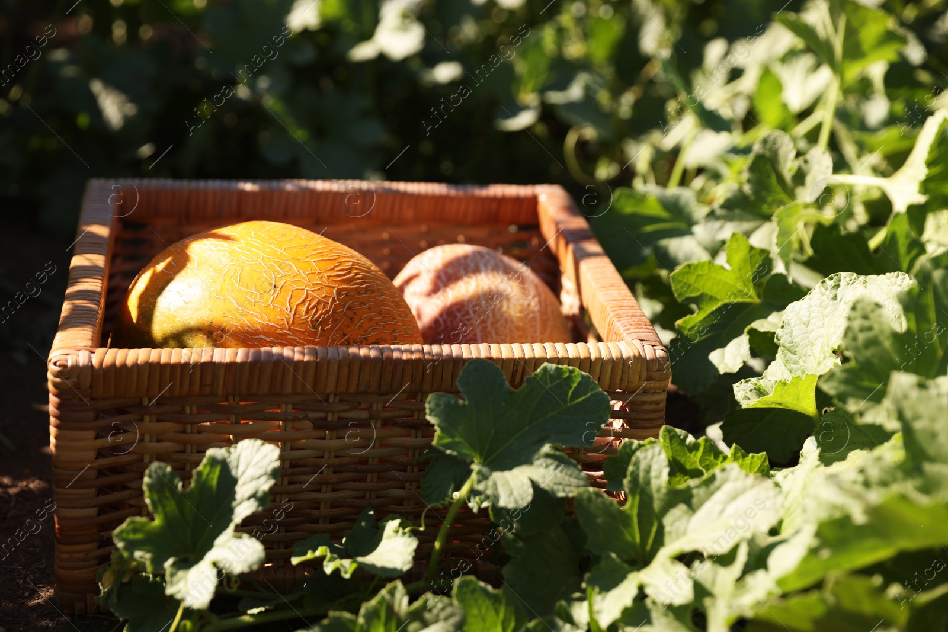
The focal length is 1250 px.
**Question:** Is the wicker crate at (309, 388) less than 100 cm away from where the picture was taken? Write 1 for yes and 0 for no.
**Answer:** 1

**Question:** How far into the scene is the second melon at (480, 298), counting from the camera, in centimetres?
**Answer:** 91.2 cm.

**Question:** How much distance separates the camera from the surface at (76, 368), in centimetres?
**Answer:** 71.9 cm.

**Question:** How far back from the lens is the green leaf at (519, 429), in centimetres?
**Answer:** 75.0 cm.

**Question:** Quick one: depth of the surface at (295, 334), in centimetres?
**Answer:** 81.3 cm.

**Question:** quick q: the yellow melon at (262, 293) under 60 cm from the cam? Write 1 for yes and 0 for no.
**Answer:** 0

